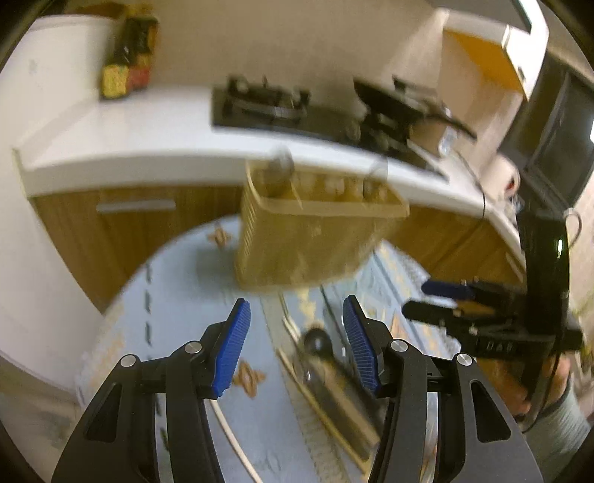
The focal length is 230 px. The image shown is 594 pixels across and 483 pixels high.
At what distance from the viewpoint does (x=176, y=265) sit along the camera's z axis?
27.0 cm

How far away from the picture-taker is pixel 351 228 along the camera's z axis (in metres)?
0.231

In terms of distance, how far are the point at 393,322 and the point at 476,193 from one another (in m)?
0.821

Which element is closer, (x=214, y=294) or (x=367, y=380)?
(x=367, y=380)

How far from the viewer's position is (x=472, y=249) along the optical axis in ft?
2.739

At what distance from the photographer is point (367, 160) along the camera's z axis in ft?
1.383

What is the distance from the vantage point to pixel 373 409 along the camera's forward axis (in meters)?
0.210

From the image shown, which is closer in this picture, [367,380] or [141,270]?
[367,380]

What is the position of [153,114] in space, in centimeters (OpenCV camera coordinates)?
(-27.2, -24.4, 32.6)

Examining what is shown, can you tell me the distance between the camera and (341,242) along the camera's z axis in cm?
24.6

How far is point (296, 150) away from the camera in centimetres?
34.4

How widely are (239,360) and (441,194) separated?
57.8 centimetres

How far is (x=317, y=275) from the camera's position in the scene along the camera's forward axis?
11.45 inches

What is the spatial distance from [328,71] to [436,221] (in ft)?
2.209

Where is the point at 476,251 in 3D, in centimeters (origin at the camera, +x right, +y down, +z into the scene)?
(81.9, 4.2, 81.8)

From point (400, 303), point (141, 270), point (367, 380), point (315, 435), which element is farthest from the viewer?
point (400, 303)

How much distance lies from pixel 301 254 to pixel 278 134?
9.60 inches

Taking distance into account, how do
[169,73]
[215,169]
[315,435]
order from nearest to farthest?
1. [315,435]
2. [215,169]
3. [169,73]

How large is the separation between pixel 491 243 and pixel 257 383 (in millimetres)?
1060

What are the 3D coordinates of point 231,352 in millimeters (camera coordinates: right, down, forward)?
(-27, 46, 85)

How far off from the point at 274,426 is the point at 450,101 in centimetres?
151.3

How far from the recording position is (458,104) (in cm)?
92.4

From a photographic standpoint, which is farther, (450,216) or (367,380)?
(450,216)
